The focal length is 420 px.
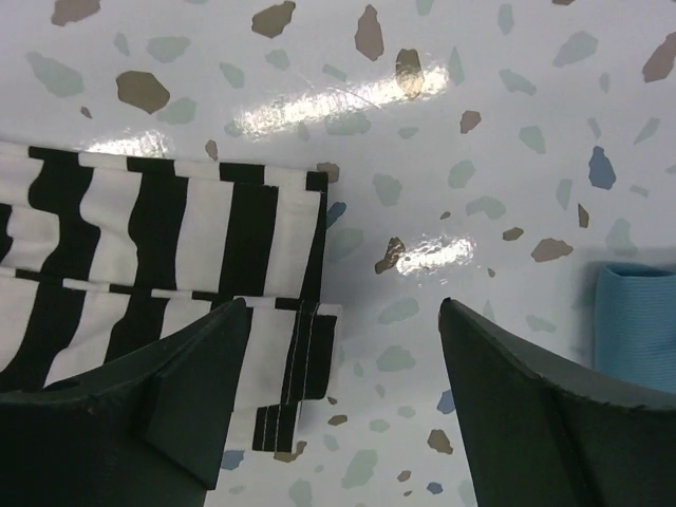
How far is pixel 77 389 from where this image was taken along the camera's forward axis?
0.229ft

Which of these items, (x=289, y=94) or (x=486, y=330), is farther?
(x=289, y=94)

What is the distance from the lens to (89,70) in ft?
0.548

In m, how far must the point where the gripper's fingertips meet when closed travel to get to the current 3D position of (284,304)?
0.041

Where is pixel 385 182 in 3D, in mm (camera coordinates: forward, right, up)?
(189, 18, 35)

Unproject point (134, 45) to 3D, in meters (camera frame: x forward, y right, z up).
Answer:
(0.166, -0.086, 0.087)

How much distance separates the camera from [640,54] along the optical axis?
0.185 meters

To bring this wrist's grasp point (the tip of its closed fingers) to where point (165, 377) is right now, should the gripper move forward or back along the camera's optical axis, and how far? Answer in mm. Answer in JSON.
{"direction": "back", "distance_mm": 66}

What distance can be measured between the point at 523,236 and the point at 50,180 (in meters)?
0.215

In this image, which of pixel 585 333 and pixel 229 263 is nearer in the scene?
pixel 229 263

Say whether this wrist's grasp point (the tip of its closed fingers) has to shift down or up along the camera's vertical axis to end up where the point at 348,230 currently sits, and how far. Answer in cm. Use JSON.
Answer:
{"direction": "up", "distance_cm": 3.1}

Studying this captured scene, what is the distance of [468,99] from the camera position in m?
0.183

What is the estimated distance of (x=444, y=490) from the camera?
23.7 centimetres

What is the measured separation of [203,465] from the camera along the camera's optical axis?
0.105 m

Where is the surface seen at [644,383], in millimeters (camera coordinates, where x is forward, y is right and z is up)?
(195, 142, -59)

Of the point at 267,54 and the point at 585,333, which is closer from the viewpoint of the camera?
the point at 267,54

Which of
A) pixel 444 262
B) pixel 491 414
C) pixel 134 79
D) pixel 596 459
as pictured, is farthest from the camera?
pixel 444 262

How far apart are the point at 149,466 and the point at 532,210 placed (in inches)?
7.36

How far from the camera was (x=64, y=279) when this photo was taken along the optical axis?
17.9cm

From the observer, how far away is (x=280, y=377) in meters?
0.172

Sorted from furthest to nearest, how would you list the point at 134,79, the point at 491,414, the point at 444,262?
the point at 444,262 > the point at 134,79 > the point at 491,414

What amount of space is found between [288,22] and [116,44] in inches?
2.75

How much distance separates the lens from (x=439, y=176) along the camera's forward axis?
19.1 cm

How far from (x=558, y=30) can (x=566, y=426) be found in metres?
0.180

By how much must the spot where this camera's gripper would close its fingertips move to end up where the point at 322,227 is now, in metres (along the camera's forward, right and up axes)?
(0.038, -0.009, 0.032)

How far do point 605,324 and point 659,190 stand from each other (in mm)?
72

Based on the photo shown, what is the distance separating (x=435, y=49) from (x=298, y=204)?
0.089 meters
